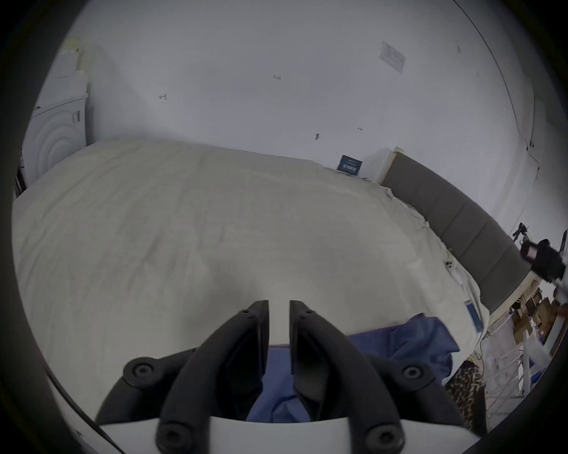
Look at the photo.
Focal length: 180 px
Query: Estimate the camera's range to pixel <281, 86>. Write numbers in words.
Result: seventy-eight centimetres
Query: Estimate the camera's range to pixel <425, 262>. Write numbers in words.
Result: fifty-one centimetres
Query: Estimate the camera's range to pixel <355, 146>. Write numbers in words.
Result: one hundred seven centimetres
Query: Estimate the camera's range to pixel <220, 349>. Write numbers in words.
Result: six centimetres
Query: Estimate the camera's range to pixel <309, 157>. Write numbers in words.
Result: one hundred eight centimetres
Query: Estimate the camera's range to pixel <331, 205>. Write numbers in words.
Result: sixty-one centimetres
